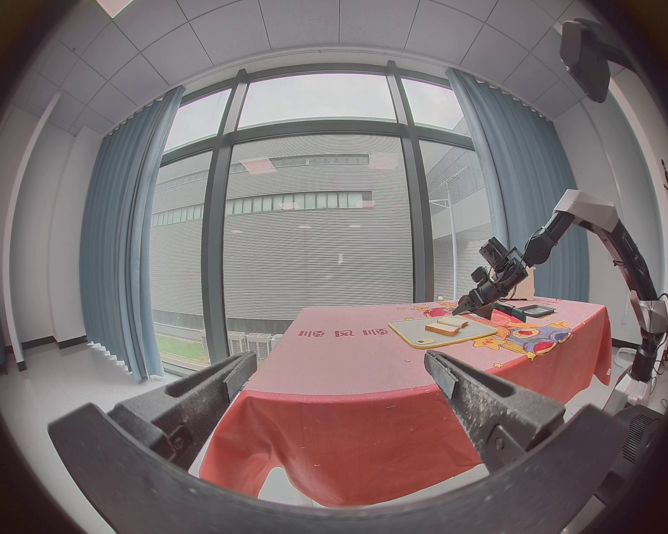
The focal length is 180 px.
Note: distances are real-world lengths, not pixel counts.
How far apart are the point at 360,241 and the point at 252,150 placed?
1.07 meters

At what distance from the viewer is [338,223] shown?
118.7cm

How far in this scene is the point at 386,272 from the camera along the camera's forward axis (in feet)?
3.91

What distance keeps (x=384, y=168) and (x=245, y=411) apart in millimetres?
1426

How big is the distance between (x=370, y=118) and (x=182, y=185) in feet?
5.23

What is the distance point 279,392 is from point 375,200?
3.975ft

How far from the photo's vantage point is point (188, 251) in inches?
44.60

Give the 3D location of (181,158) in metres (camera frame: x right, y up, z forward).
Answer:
(-1.283, 0.906, 1.116)

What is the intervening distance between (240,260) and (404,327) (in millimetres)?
1128

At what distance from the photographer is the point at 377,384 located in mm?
232

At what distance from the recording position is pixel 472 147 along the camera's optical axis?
112.9cm

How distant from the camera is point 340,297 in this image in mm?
1186

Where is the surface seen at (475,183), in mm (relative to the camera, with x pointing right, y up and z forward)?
(1121, 657, 1148)

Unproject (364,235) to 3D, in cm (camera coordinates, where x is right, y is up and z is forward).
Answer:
(20.3, 20.3, 118.9)

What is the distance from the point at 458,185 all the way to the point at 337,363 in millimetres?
1502

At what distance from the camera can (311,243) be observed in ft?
3.89

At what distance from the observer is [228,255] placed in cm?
118.8

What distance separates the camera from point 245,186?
3.877 ft
